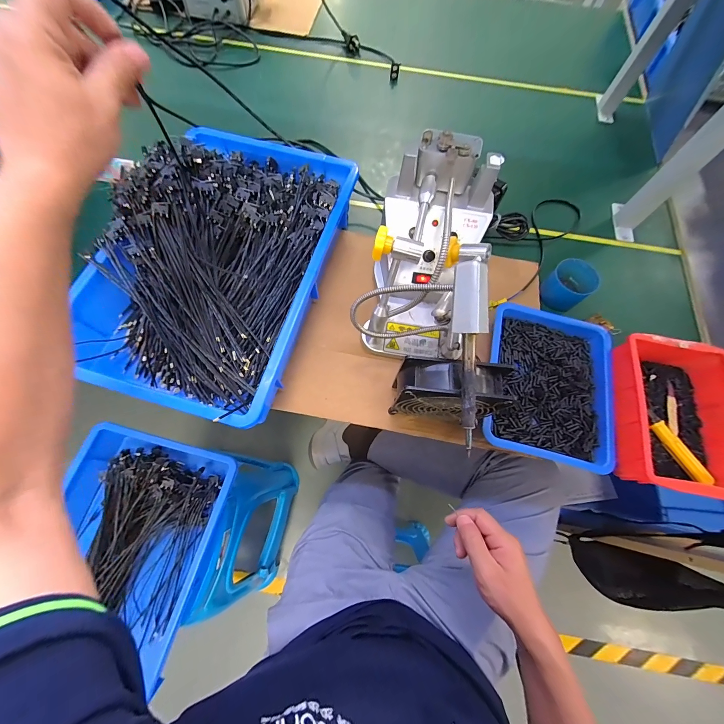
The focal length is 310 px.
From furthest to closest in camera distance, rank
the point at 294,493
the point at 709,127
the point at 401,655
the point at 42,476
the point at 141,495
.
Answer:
1. the point at 294,493
2. the point at 141,495
3. the point at 709,127
4. the point at 401,655
5. the point at 42,476

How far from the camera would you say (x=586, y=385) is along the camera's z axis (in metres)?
0.43

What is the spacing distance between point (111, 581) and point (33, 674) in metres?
0.54

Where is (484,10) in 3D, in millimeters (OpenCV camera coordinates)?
(433, -1246, 1085)

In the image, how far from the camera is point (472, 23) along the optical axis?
1.13 metres

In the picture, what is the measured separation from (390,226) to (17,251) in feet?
1.19

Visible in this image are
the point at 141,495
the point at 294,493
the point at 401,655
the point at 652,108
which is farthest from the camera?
the point at 294,493

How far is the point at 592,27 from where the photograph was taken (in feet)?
3.04

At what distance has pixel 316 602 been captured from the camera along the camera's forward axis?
0.44 metres

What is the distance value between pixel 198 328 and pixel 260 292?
97mm

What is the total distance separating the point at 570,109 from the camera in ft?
2.34

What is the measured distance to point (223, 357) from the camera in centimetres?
41.4

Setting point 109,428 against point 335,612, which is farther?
point 109,428

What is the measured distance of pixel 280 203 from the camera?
44.9 centimetres

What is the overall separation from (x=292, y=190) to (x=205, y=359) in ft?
0.92

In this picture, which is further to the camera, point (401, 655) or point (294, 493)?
point (294, 493)

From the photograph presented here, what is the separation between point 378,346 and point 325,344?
8.0 cm

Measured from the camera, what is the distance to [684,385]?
42.4 centimetres

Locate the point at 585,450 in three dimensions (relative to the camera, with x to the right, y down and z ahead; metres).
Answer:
(0.289, 0.115, 0.396)

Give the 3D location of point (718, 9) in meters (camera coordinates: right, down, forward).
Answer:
(0.589, -0.584, 0.506)

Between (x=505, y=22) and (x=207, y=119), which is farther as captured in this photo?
(x=505, y=22)

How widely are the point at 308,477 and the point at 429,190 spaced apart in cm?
96.5

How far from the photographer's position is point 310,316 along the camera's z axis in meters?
0.48
